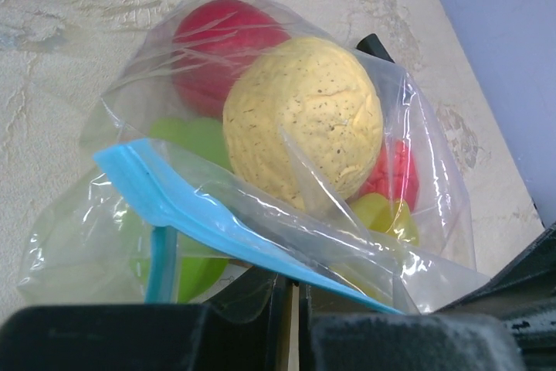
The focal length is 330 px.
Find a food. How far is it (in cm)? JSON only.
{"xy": [302, 94], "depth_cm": 12.4}
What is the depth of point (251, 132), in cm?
12.8
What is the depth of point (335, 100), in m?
0.128
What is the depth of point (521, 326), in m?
0.071
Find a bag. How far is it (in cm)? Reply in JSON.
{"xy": [282, 110], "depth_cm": 12.2}
